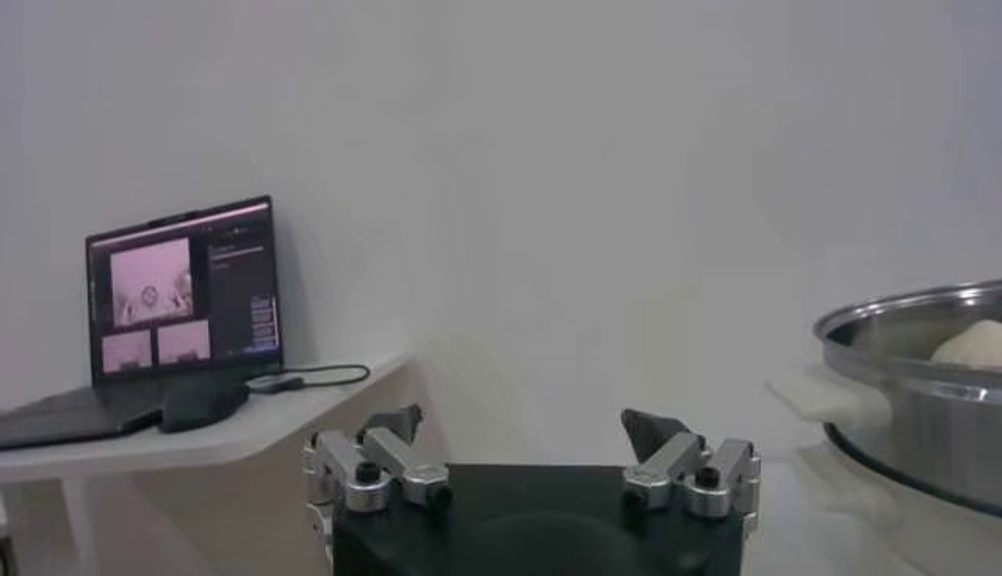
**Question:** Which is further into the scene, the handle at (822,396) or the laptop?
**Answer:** The laptop is deeper.

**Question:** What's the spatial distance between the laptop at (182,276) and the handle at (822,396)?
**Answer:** Close to 83.8 cm.

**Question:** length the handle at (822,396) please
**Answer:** That's around 7.0 cm.

